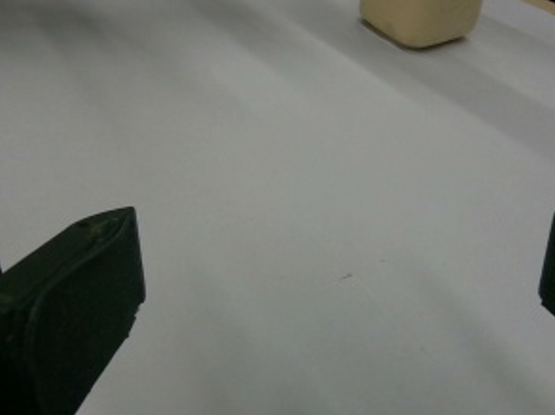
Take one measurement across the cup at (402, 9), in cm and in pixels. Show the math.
Physical span ≈ 9.6 cm
Edges: (360, 9), (480, 9)
Span in pixels = 480 - 360 = 120 px
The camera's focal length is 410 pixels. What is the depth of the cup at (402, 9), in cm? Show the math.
Distance = focal length × physical span / span in pixels = 410 × 9.6 / 120 = 32.8 cm
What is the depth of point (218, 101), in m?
0.270
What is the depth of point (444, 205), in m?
0.214
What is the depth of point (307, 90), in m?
0.285
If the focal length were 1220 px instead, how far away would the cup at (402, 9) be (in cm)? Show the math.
Distance = focal length × physical span / span in pixels = 1220 × 9.6 / 120 = 97.6 cm
